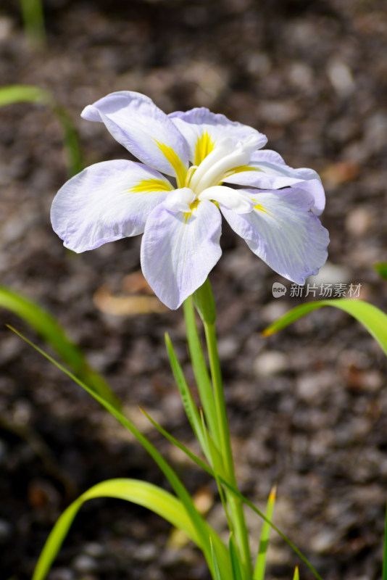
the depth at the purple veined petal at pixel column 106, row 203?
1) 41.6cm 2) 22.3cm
1
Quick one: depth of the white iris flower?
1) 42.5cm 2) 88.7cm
1
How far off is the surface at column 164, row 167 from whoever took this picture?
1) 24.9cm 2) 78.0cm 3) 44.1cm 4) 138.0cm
3
